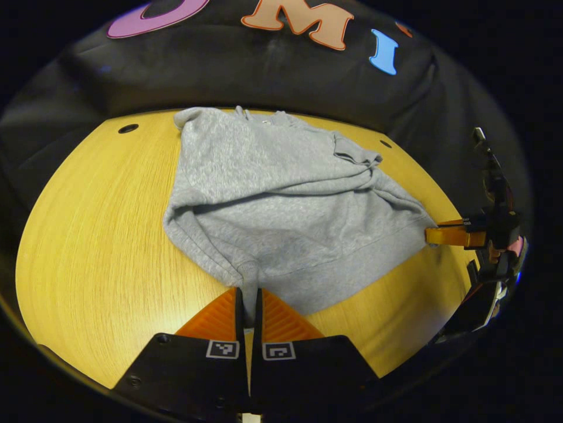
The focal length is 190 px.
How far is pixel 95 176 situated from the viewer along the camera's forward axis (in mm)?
179

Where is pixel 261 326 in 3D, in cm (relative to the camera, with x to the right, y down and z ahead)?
(-0.8, 7.4, 8.7)

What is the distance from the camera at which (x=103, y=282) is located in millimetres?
105

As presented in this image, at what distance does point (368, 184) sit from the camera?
0.291m

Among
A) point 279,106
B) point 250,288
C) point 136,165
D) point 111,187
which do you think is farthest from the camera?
point 279,106

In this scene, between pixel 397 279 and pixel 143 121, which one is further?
pixel 143 121

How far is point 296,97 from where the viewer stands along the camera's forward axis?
474 millimetres

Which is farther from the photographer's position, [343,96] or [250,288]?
[343,96]

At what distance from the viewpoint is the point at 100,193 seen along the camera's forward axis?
0.165m

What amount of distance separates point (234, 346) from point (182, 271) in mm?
112

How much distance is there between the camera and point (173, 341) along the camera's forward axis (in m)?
0.055

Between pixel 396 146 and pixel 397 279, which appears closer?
pixel 397 279

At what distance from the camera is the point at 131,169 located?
8.22 inches

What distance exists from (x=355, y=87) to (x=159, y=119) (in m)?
0.618

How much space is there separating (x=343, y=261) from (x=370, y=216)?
0.103 metres

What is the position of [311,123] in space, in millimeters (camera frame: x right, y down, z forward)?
(98, -292, 496)

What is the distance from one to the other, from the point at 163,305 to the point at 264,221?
0.462ft

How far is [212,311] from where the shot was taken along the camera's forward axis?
0.311ft

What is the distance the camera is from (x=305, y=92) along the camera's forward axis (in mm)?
465

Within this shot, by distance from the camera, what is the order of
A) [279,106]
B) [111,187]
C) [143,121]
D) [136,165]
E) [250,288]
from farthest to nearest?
[279,106] > [143,121] > [136,165] > [111,187] > [250,288]

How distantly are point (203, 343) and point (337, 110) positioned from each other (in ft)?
2.346

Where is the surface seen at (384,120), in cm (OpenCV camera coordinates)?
(45.4, -43.3, 62.2)

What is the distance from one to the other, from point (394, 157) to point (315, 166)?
459 millimetres
